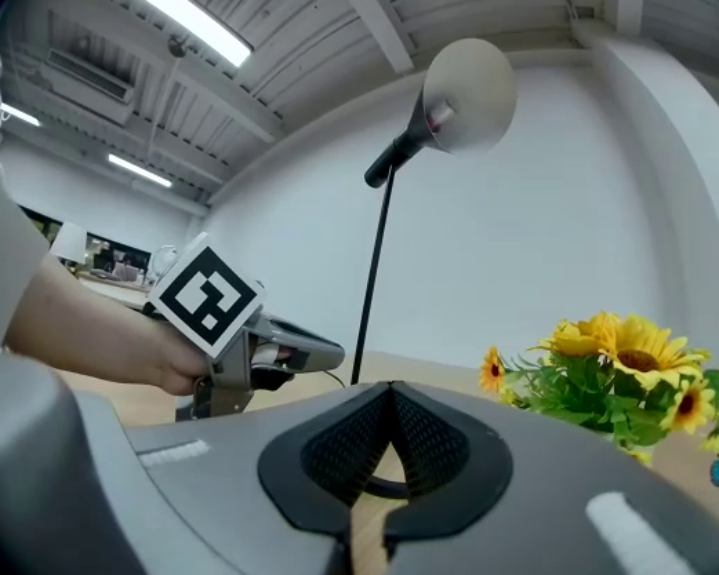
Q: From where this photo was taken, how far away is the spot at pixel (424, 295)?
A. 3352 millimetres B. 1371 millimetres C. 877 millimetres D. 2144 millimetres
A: C
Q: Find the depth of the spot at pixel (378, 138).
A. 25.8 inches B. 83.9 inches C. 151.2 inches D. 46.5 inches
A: D
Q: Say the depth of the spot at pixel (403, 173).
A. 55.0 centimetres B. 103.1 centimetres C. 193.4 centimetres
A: B
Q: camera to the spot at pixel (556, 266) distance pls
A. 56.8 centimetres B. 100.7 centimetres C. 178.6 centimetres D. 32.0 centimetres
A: A
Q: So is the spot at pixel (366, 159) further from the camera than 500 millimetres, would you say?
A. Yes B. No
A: A
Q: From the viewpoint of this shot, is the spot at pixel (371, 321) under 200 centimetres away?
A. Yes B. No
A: A
